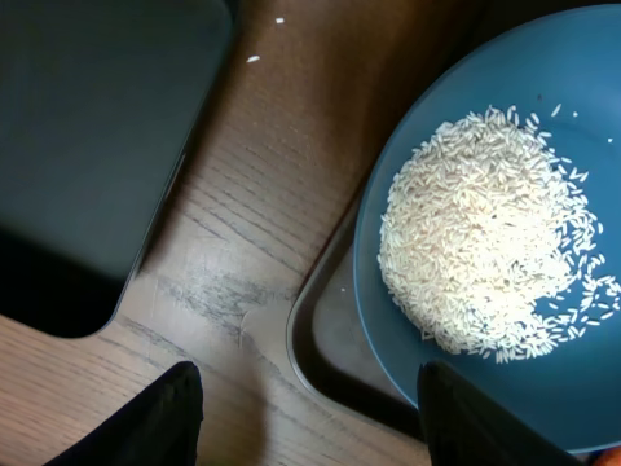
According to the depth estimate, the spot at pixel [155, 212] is 8.7 inches from the camera.
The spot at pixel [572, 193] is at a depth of 8.6 inches.
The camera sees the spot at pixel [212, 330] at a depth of 9.6 inches.
